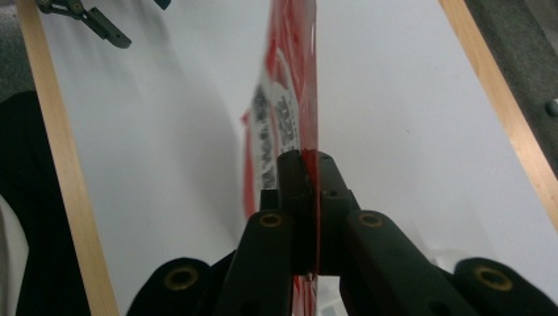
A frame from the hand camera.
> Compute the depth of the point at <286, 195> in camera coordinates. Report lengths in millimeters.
About 82 millimeters.
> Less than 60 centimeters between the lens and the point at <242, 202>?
Yes.
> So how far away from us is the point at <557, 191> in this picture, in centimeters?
The camera is 38.3 centimeters from the point at <557, 191>.
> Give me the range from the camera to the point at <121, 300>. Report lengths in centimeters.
I'd say 28.5 centimeters.
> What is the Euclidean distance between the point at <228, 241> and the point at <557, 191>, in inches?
Looks like 17.2 inches.
